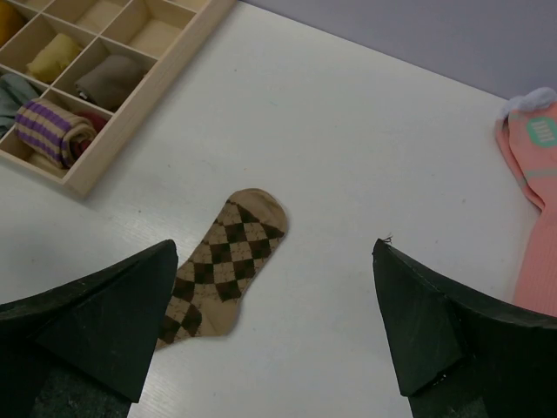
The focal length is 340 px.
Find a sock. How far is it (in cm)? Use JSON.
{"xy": [248, 230], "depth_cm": 43.9}
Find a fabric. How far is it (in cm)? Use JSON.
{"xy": [50, 130], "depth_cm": 42.6}
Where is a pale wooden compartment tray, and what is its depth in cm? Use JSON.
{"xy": [159, 34], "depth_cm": 57.3}
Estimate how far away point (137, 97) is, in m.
0.476
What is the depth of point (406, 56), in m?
0.554
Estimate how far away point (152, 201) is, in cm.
46.2
